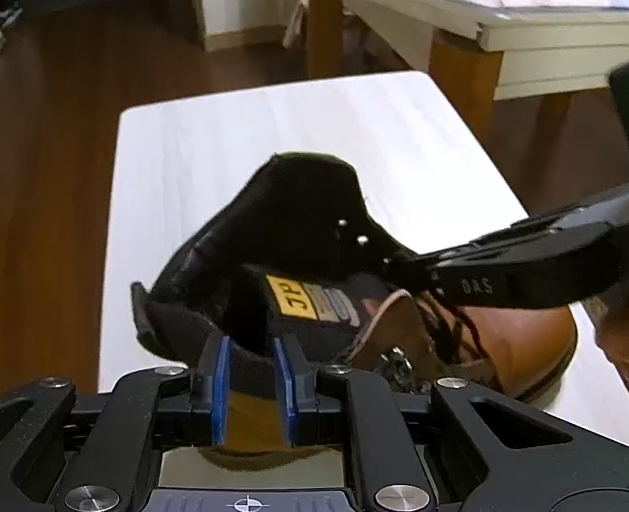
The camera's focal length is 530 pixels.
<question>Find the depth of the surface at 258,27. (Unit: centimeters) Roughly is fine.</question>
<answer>220 cm</answer>
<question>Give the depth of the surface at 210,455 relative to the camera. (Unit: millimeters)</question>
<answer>320 mm</answer>
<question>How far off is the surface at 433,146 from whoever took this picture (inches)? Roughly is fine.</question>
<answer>23 in</answer>
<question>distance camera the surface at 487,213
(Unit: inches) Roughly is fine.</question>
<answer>19 in</answer>
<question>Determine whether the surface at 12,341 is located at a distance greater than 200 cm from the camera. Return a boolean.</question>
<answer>false</answer>
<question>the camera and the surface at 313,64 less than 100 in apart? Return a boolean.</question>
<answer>true</answer>
